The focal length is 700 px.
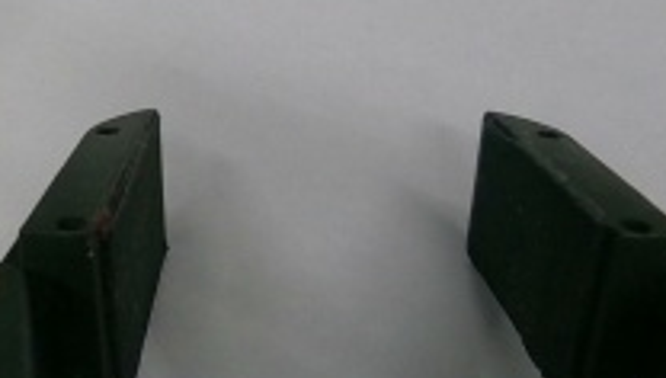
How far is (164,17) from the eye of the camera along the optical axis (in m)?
0.126

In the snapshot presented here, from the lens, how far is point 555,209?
0.075 m

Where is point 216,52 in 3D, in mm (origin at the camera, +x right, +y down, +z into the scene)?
(-21, -25, 123)

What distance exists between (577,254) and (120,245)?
1.77 inches

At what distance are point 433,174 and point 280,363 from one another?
0.130 ft

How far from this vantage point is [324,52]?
125mm

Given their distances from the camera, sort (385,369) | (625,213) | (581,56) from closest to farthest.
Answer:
(625,213) < (385,369) < (581,56)

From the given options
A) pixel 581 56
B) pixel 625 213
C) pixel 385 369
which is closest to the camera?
pixel 625 213

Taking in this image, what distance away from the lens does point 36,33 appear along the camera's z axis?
121 mm

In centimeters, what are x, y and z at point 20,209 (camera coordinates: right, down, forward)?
(-4.9, 0.3, 10.6)

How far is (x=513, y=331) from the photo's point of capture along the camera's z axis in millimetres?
105

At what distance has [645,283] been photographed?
66 mm

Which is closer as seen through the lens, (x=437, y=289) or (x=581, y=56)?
(x=437, y=289)

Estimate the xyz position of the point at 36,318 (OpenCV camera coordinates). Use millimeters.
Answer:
(-27, 12, 63)

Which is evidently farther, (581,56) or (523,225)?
(581,56)

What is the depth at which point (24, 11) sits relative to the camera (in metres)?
0.123

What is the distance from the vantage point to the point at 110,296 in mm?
66

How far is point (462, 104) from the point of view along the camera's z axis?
0.403 ft

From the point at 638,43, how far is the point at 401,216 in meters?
0.059

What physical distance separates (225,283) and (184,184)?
18 mm

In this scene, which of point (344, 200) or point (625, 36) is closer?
point (344, 200)

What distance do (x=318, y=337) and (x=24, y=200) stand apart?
0.051 metres
